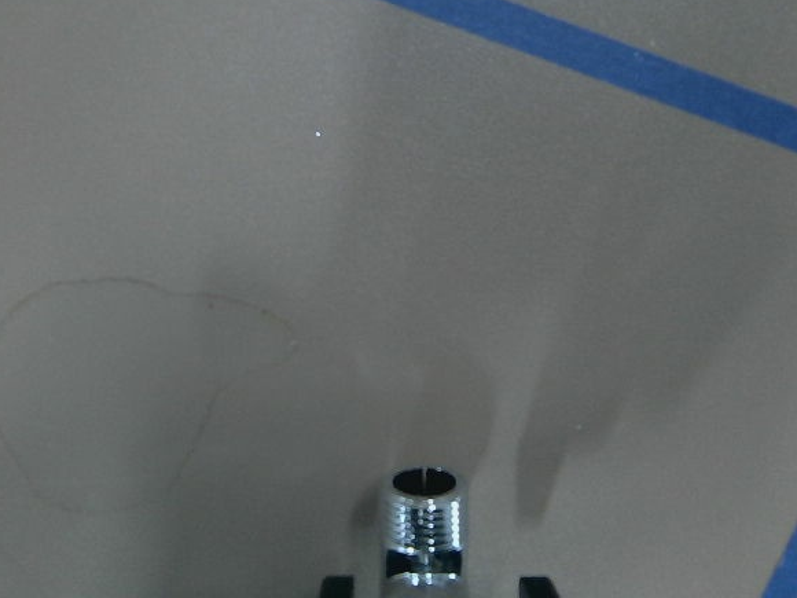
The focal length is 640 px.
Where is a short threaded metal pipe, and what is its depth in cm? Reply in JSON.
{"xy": [425, 516], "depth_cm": 13.9}
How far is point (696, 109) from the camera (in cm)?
15.8
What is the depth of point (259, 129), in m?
0.160
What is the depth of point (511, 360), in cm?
16.8
